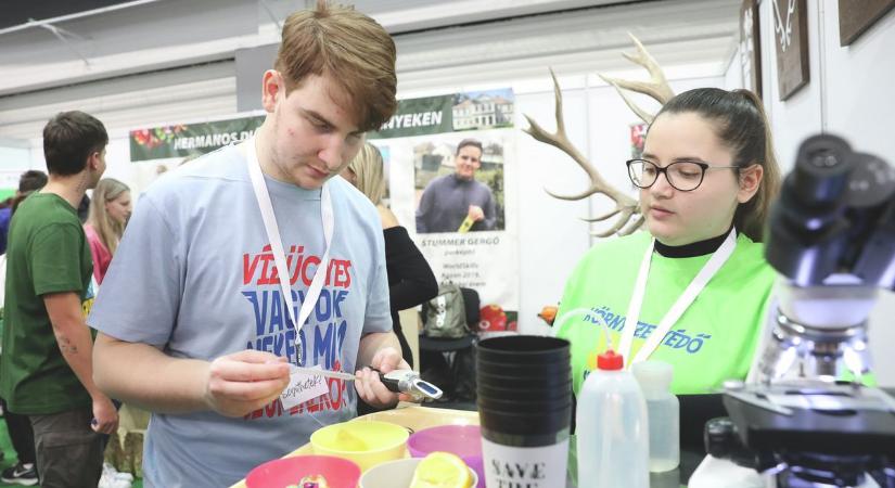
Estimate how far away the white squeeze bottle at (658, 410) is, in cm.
90.2
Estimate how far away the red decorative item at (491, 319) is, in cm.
450.8
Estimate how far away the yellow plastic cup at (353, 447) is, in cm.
97.2
